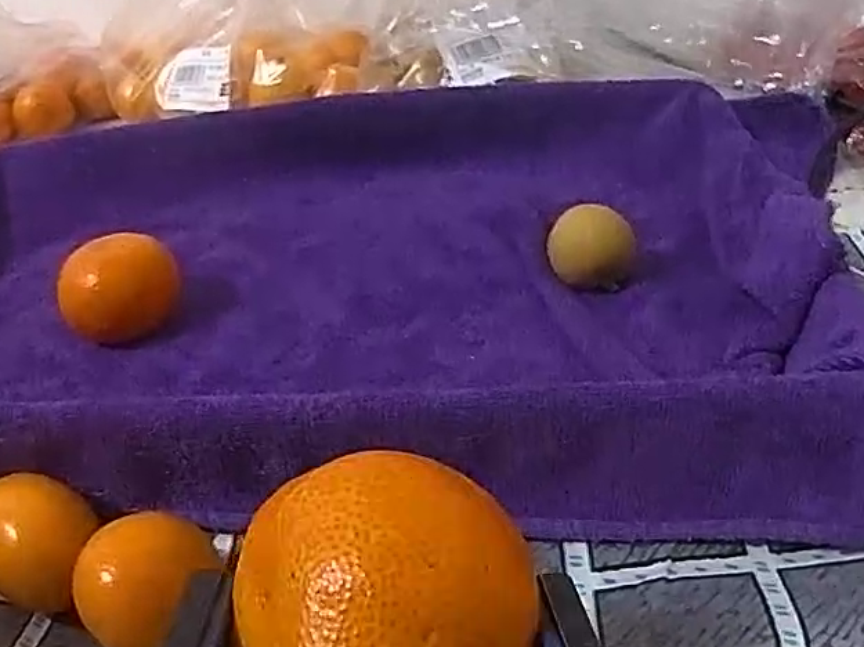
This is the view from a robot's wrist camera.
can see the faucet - NO.
